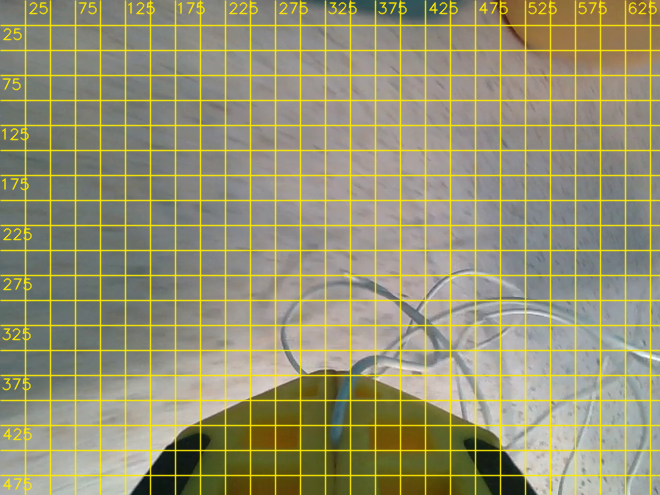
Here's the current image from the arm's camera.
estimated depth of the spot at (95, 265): 12.8 centimeters.
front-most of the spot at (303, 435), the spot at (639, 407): The spot at (303, 435).
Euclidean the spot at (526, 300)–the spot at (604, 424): 10.0 centimeters.
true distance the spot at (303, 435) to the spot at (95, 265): 9.9 centimeters.
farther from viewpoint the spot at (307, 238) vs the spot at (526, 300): The spot at (526, 300).
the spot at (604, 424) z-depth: 23.7 centimeters.
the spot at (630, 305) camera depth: 25.7 centimeters.
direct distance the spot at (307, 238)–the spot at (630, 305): 22.9 centimeters.
